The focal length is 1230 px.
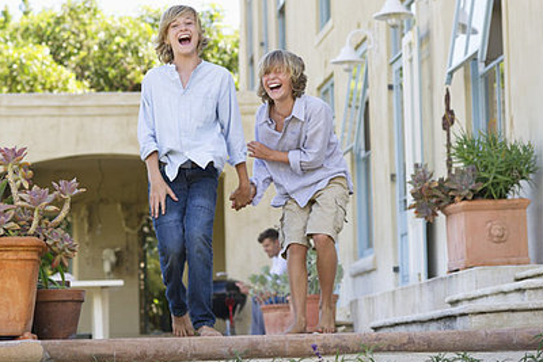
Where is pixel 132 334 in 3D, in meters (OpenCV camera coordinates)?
(-2.33, 2.57, 20.59)

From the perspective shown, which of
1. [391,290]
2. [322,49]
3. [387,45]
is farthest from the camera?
[322,49]

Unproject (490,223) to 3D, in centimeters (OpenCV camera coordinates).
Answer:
(136, 26, 773)

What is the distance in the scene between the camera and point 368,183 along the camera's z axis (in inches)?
537

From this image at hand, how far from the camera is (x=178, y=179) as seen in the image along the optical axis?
5.76 meters

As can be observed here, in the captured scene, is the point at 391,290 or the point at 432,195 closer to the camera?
the point at 432,195

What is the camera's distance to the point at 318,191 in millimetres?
6153

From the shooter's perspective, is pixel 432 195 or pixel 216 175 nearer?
pixel 216 175

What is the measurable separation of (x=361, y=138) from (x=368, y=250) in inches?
47.6

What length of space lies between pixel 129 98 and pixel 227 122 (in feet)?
34.3

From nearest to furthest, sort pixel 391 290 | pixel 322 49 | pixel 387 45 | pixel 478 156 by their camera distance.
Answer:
pixel 478 156, pixel 391 290, pixel 387 45, pixel 322 49

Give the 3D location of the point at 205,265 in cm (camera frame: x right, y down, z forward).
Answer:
(-30, 39, 567)

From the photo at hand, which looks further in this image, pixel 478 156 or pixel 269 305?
pixel 269 305

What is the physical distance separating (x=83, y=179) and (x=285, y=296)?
27.5 ft

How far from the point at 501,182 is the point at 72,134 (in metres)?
9.20

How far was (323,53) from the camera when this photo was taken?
1535 cm

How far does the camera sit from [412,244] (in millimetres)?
10628

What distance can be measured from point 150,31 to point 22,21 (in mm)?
3567

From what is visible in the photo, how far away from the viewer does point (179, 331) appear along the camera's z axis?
19.1ft

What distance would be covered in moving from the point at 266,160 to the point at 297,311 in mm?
775

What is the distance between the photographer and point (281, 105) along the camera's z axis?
20.2ft

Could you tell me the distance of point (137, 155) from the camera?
15814 millimetres

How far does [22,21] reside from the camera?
3343 centimetres
